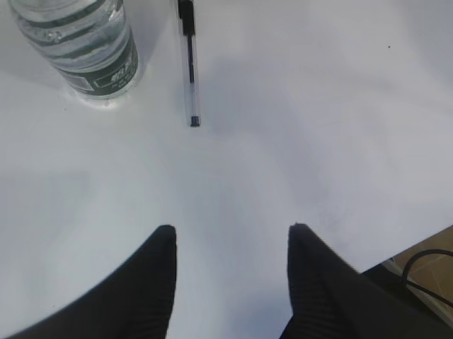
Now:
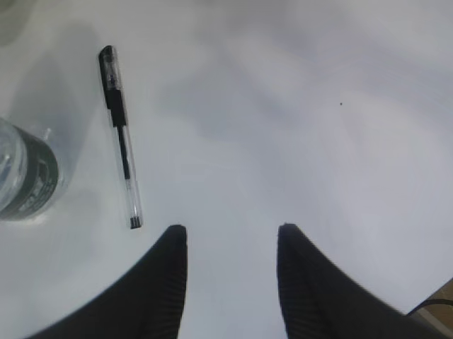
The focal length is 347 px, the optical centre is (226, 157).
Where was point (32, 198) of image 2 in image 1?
[122, 71]
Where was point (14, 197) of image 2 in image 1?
[116, 58]
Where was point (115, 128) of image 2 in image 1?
[185, 36]
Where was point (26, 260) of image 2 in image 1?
[99, 139]
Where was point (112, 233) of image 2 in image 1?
[174, 128]
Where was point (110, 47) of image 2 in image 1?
out of view
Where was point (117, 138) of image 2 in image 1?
[186, 46]
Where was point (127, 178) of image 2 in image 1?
[192, 81]
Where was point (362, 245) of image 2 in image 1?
[392, 172]
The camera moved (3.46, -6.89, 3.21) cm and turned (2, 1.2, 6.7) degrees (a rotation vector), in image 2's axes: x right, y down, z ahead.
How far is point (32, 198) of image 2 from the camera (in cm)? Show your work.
Match in image 1: (122, 71)
Lens distortion: small
Without the rotation = (122, 71) rotated by (-2, -1.2, -6.7) degrees = (106, 96)
Shift in y = 96 - 198 = -102 px
Pixels from centre = 96 - 157 = -61 px
Depth = (focal length * move down - pixels from centre * move ahead) / shift = (347 * (-6.89) - (-61) * 3.21) / (-102) = (-2390.83 - (-195.81)) / (-102) = -2195.02 / (-102) = 21.5 cm
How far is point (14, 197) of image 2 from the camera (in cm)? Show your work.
Match in image 1: (116, 58)
Lens distortion: small
Without the rotation = (116, 58) rotated by (-2, -1.2, -6.7) degrees = (99, 84)
Shift in y = 84 - 197 = -113 px
Pixels from centre = 84 - 157 = -73 px
Depth = (focal length * move down - pixels from centre * move ahead) / shift = (347 * (-6.89) - (-73) * 3.21) / (-113) = (-2390.83 - (-234.33)) / (-113) = -2156.5 / (-113) = 19.1 cm
